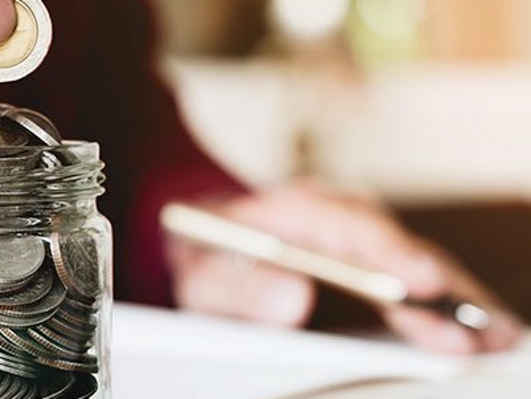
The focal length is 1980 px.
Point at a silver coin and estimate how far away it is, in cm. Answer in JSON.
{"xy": [12, 47], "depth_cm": 52.5}
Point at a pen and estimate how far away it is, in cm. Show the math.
Pixel: (309, 264)
Edges: (160, 214), (489, 322)
Size in pixels = √((489 − 160)² + (322 − 214)²) = 346 px
Real size ≈ 12.6 cm
Depth = focal length × real size / size in pixels = 1980 × 12.6 / 346 = 72.1 cm
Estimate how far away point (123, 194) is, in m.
0.911
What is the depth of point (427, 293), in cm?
70.4
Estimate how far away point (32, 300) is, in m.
0.491
